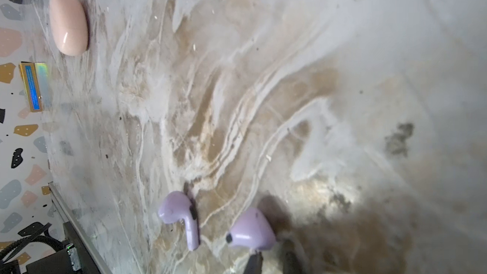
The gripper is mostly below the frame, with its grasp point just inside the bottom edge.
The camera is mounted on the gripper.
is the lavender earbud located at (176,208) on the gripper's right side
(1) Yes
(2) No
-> (2) No
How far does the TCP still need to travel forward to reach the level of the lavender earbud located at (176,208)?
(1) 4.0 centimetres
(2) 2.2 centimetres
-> (1) 4.0 centimetres
